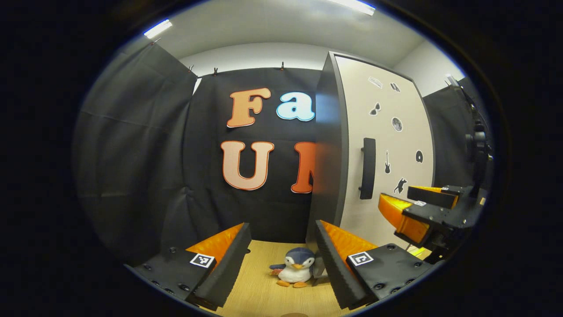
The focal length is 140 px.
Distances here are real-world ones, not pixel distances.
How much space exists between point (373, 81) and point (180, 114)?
1.10 meters

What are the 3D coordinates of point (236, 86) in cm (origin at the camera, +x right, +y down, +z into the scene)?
(-32.4, -61.9, 87.8)

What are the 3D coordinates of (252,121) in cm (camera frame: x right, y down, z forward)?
(-17.7, -27.7, 85.5)

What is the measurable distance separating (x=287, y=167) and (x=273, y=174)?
0.298 feet

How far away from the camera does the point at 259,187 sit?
0.81m

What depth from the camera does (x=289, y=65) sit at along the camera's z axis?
0.89m

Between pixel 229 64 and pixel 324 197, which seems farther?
pixel 229 64

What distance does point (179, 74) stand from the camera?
0.62 m

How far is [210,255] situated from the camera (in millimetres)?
74

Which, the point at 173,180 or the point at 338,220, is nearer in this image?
the point at 338,220

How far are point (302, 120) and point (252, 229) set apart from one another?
857 millimetres

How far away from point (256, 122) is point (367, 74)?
0.70 m

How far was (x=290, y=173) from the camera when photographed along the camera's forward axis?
81.3 cm

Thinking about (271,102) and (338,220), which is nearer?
(338,220)

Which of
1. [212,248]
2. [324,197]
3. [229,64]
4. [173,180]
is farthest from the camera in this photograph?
[229,64]

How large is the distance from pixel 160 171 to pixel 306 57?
145.6cm

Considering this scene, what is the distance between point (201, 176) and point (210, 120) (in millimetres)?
437

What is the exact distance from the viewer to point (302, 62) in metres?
0.89

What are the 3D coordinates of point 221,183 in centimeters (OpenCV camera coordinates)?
(-37.8, 17.0, 83.4)

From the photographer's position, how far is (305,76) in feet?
2.91

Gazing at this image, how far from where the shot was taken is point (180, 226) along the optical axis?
665mm

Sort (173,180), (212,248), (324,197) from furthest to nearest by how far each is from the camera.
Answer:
1. (173,180)
2. (324,197)
3. (212,248)

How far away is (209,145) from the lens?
0.85m
